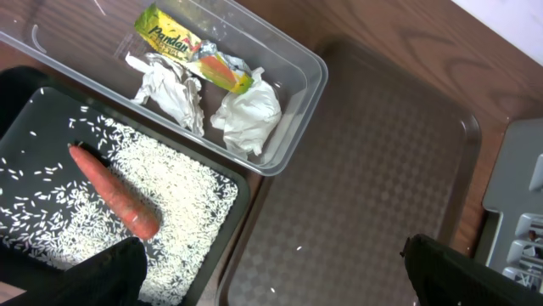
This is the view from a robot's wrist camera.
Prompt: in the cam frame, jaws up or down toward the black tray at (23, 82)
Response: up

Prompt: Gripper aimed at the white paper at (170, 85), within 50 mm?
Response: no

Prompt: if the hand moves 120 mm straight ahead, does it still fall short of the black tray at (23, 82)
Response: yes

Prompt: How far does the camera sit from the carrot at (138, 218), in millimetres?
Response: 293 mm

Prompt: Report the distance the white paper at (170, 85) lies ahead of the fingertips along the gripper's heading. (in millimetres)
Response: 225 mm

Prompt: Is the carrot located on the left relative to the gripper in this image?
Response: yes

